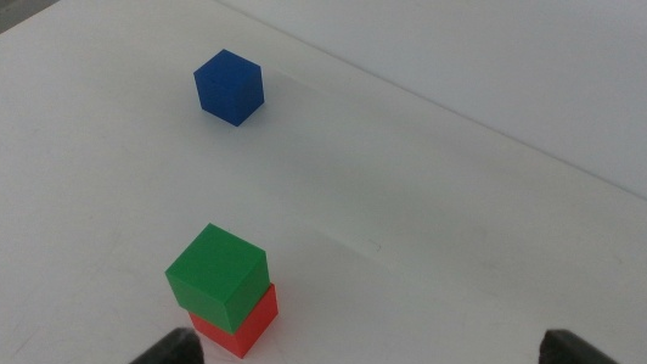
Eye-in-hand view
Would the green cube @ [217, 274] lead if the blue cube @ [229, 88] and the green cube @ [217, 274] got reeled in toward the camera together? Yes
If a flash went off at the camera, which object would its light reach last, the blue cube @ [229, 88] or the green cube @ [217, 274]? The blue cube
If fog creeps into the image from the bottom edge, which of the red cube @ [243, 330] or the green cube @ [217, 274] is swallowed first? The red cube
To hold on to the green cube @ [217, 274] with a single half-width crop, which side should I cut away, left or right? Right
